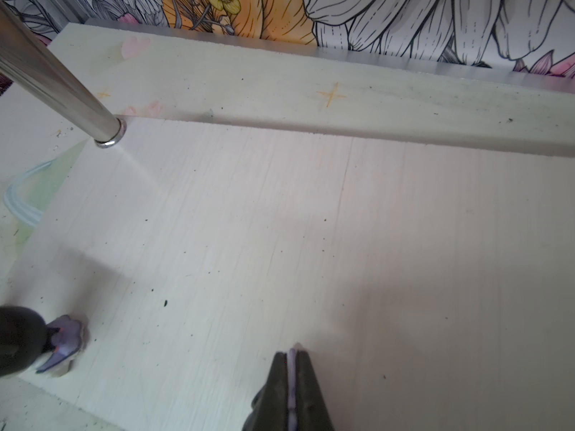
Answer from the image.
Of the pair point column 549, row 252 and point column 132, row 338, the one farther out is point column 132, row 338.
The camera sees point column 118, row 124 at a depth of 219 millimetres.
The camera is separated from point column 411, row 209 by 146 millimetres.
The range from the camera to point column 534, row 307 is 115 millimetres.
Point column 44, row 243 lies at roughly 189 millimetres from the camera.
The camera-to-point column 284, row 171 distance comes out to 174 millimetres.
